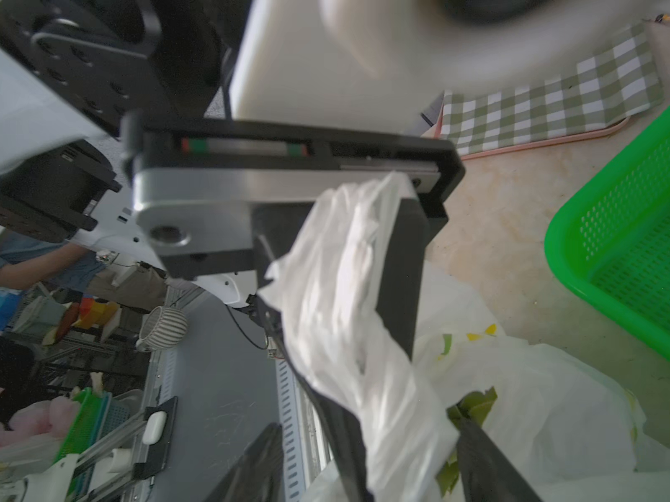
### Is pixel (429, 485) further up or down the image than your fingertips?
Pixel (429, 485) is further down in the image.

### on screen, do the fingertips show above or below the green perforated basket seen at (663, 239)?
In the photo, the fingertips are below the green perforated basket seen at (663, 239).

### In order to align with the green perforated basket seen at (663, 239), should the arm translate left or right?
The green perforated basket seen at (663, 239)? right.

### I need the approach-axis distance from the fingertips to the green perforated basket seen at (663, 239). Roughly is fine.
Still 23 centimeters.

